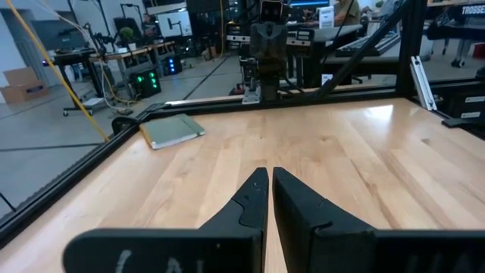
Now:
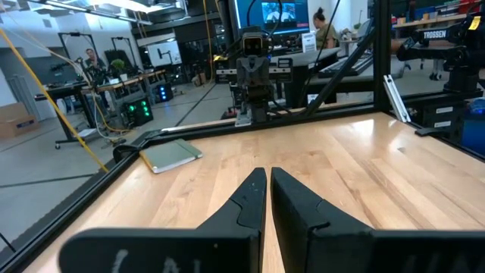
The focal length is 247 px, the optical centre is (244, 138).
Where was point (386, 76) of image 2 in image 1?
[414, 57]
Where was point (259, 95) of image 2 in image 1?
[271, 70]
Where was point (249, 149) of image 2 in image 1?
[255, 130]
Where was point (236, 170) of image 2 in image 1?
[240, 151]
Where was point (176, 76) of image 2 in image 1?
[186, 48]
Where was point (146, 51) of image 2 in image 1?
[156, 20]
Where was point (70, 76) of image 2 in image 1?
[78, 42]
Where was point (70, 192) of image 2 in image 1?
[76, 159]
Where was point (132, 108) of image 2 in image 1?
[140, 79]
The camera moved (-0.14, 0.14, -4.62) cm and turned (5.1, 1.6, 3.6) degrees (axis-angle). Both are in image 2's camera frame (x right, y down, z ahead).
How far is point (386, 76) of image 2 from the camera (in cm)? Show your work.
Match in image 1: (414, 57)
Lens distortion: small
Without the rotation = (414, 57) rotated by (-5.1, -1.6, -3.6) degrees = (395, 72)
Disparity in x = 395 - 386 = 9 px, too small to triangulate
Depth ≈ 69.0 cm
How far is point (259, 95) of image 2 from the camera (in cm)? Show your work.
Match in image 1: (271, 70)
Lens distortion: small
Without the rotation = (271, 70) rotated by (-5.1, -1.6, -3.6) degrees = (260, 92)
Disparity in y = 92 - 95 = -3 px, too small to triangulate
Depth ≈ 73.0 cm
